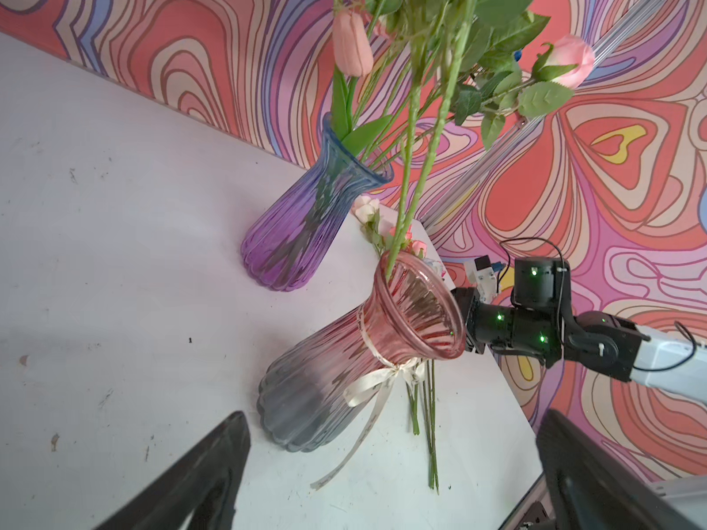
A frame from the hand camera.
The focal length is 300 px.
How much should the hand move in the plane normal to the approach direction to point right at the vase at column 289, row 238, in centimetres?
left by 12.8, then down by 5.8
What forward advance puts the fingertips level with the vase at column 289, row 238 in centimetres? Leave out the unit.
28.8
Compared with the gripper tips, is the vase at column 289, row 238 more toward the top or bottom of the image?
top
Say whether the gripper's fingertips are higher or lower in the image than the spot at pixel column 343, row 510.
higher
